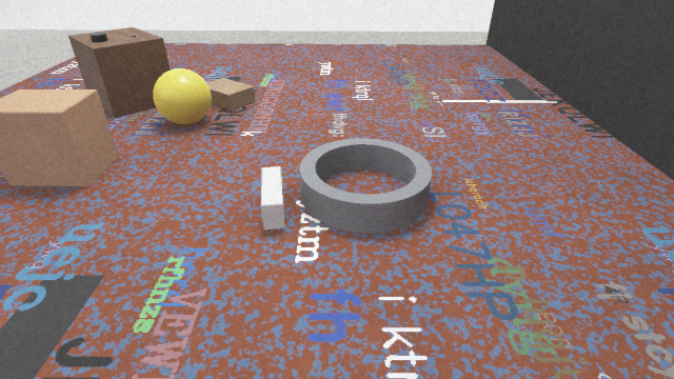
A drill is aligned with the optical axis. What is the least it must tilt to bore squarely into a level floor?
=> 57°
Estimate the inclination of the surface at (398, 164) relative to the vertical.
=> 0°
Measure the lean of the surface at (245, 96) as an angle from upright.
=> 1°
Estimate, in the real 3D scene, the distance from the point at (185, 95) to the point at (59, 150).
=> 12.4 cm
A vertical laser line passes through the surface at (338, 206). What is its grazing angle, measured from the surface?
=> 0°
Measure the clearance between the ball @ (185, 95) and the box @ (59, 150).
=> 6.0 cm
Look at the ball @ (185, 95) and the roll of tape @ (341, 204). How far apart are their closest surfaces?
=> 15.1 cm
